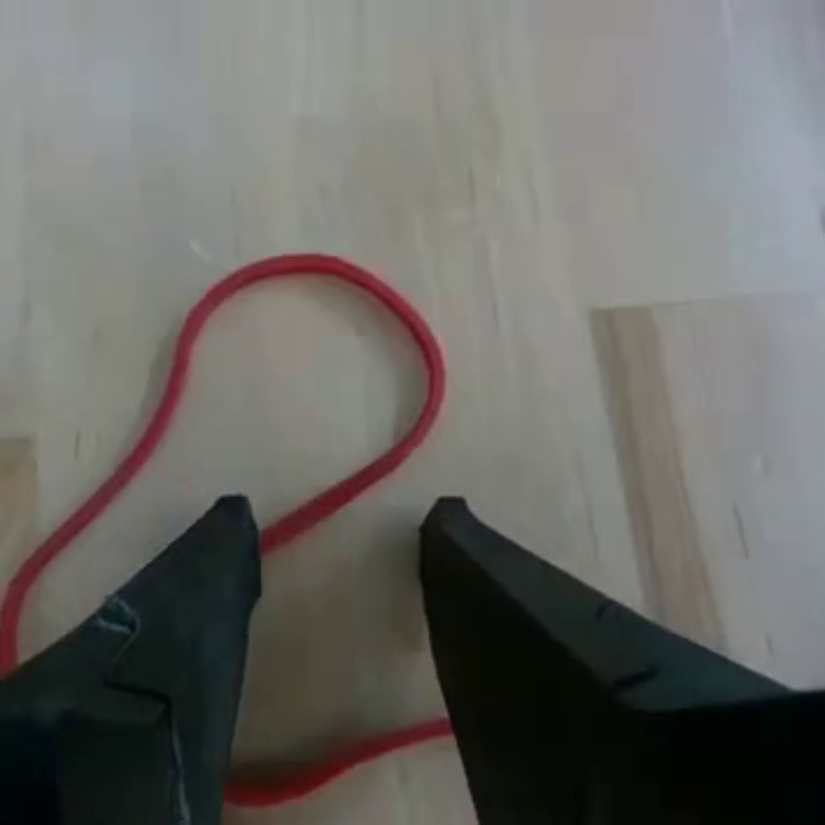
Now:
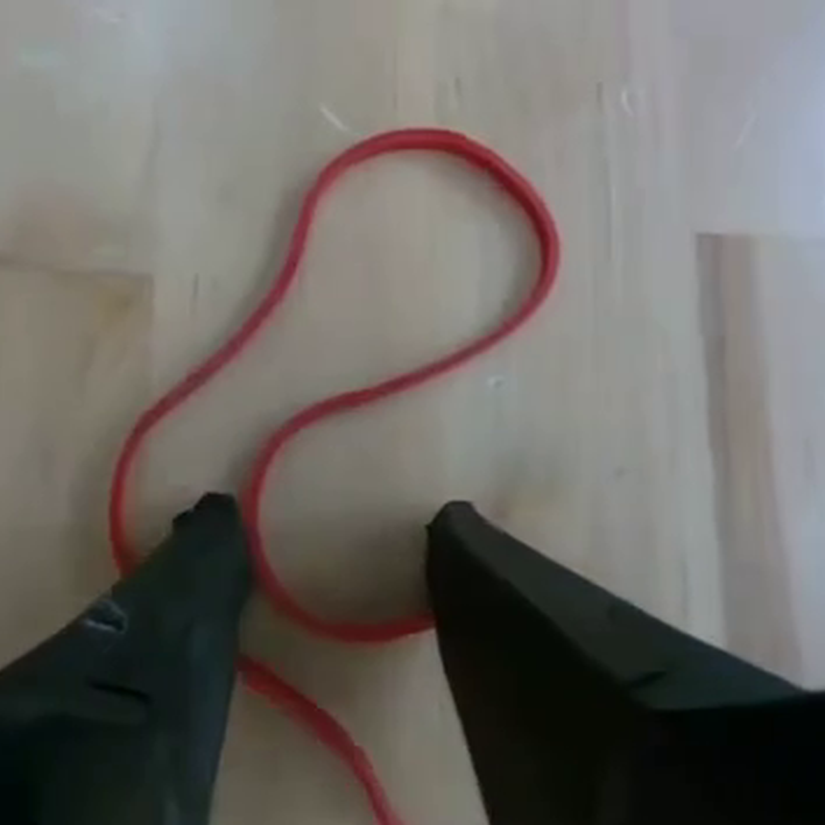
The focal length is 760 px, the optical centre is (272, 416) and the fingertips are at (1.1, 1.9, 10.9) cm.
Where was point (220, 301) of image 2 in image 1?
[104, 448]
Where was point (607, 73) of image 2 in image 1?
[476, 171]
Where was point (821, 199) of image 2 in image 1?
[714, 259]
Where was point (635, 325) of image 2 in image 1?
[535, 415]
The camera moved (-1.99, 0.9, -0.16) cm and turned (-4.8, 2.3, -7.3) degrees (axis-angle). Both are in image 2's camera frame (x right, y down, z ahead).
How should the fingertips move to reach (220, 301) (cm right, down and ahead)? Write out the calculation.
Match in image 1: (104, 448)
Lens distortion: small
With the camera's turn undone = (104, 448) rotated by (4.8, -2.3, 7.3) degrees = (73, 361)
Disparity in x = 73 − 220 = -147 px
Pixels from centre = 73 − 272 = -199 px
Depth = (focal length × move right − pixels from centre × move ahead) / disparity = (760 × (-1.99) − (-199) × (-0.16)) / (-147) = (-1512.4 − 31.84) / (-147) = -1544.24 / (-147) = 10.5 cm
Right of the camera = (x − centre x) × depth / focal length = (220 − 272) × 10.5 / 760 = -0.7 cm
Down from the camera = (y − centre y) × depth / focal length = (301 − 416) × 10.5 / 760 = -1.6 cm
From the fingertips = (right, down, depth) − fingertips = (-0.7, -1.6, 10.5) − (1.1, 1.9, 10.9) = (-1.8, -3.5, -0.4) cm
Between the fingers? no
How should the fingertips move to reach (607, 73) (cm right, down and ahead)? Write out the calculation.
Match in image 1: (476, 171)
Lens distortion: small
With the camera's turn undone = (476, 171) rotated by (4.8, -2.3, 7.3) degrees = (483, 129)
Disparity in x = 483 − 607 = -124 px
Pixels from centre = 483 − 272 = 211 px
Depth = (focal length × move right − pixels from centre × move ahead) / disparity = (760 × (-1.99) − 211 × (-0.16)) / (-124) = (-1512.4 − (-33.76)) / (-124) = -1478.64 / (-124) = 11.9 cm
Right of the camera = (x − centre x) × depth / focal length = (607 − 272) × 11.9 / 760 = 5.2 cm
Down from the camera = (y − centre y) × depth / focal length = (73 − 416) × 11.9 / 760 = -5.4 cm
From the fingertips = (right, down, depth) − fingertips = (5.2, -5.4, 11.9) − (1.1, 1.9, 10.9) = (4.1, -7.3, 1.0) cm
Between the fingers? no
